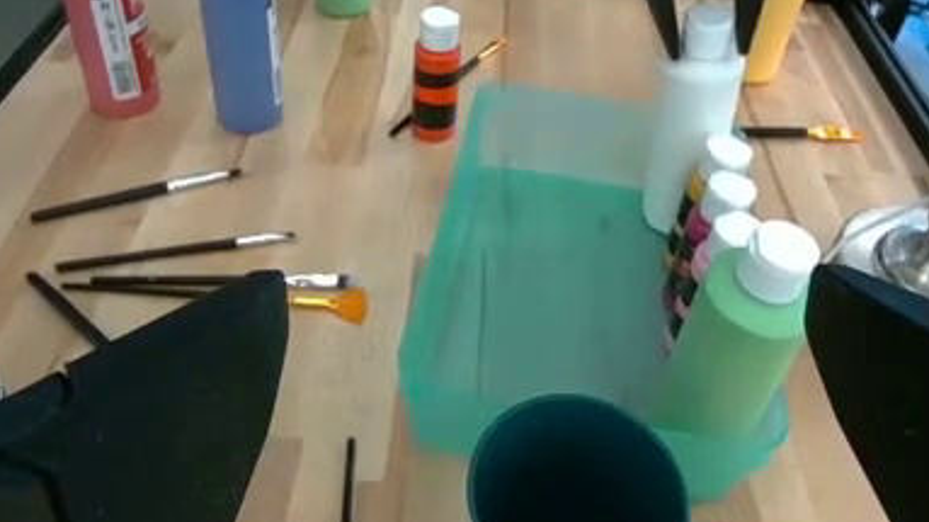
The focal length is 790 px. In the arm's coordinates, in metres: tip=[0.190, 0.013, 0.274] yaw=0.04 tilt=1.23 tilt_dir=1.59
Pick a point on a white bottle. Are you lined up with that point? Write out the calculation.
White bottle: pixel (699, 81)
Going straight down, the gripper lands: below the image
Error right in the image ≈ 0.120 m
Error up in the image ≈ 0.311 m
Image right, in the arm's axes = (cos(yaw), sin(yaw)) = (cos(0.04), sin(0.04)) = (0.999, 0.040)
Image up, in the arm's axes = (-sin(yaw), cos(yaw)) = (-0.040, 0.999)
Move = error right × image right + error up × image up = 0.120 × (0.999, 0.040) + 0.311 × (-0.040, 0.999) = (0.107, 0.315) m
Goal = tip + move = (0.190, 0.013) + (0.107, 0.315) = (0.297, 0.328) m
Distance to move = √(0.107² + 0.315²) = 0.333 m
Lined up (within 0.02 m)? 0.333 ≥ 0.02, so no
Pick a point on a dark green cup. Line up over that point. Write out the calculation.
Dark green cup: pixel (576, 486)
Going straight down, the gripper lands: below the image
Error right in the image ≈ 0.040 m
Error up in the image ≈ 0.101 m
Image right, in the arm's axes = (cos(yaw), sin(yaw)) = (cos(0.04), sin(0.04)) = (0.999, 0.040)
Image up, in the arm's axes = (-sin(yaw), cos(yaw)) = (-0.040, 0.999)
Move = error right × image right + error up × image up = 0.040 × (0.999, 0.040) + 0.101 × (-0.040, 0.999) = (0.036, 0.102) m
Goal = tip + move = (0.190, 0.013) + (0.036, 0.102) = (0.226, 0.115) m
Distance to move = √(0.036² + 0.102²) = 0.108 m
Lined up to begin with (within 0.02 m)? 0.108 ≥ 0.02, so no
